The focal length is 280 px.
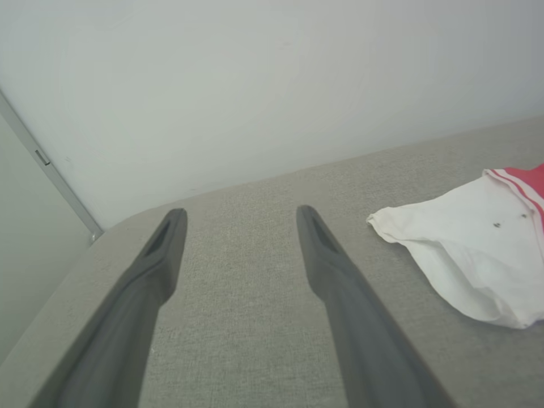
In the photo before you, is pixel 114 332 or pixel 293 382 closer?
pixel 114 332

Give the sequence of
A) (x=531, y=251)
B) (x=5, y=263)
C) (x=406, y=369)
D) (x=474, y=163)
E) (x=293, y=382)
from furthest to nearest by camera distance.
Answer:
(x=5, y=263)
(x=474, y=163)
(x=531, y=251)
(x=293, y=382)
(x=406, y=369)

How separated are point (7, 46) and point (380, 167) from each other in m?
0.67

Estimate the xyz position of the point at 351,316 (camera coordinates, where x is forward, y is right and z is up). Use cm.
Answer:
(6.7, 1.9, -2.7)

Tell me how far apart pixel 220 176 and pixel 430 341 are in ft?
1.63

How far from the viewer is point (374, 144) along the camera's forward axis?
1.846 ft

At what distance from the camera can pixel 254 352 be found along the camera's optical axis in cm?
19.6

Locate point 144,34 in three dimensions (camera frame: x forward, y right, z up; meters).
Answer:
(0.451, -0.221, 0.294)

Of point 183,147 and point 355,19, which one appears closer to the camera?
point 355,19

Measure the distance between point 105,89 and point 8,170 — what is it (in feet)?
0.79

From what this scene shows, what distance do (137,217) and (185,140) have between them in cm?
19.3

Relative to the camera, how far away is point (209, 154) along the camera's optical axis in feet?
1.88

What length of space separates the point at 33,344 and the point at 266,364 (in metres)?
0.26

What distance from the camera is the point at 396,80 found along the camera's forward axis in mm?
500

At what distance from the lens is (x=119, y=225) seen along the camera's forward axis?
17.49 inches

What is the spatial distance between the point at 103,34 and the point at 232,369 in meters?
0.55

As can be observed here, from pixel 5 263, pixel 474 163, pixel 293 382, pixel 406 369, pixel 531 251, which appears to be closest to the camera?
pixel 406 369

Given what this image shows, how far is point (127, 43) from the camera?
0.46 meters

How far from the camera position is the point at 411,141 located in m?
0.56

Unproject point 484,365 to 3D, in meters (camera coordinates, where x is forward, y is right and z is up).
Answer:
(0.157, 0.119, -0.091)

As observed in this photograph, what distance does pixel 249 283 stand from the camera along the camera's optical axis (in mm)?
248

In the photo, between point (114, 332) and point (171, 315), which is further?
point (171, 315)

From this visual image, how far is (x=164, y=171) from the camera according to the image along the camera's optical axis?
594 mm
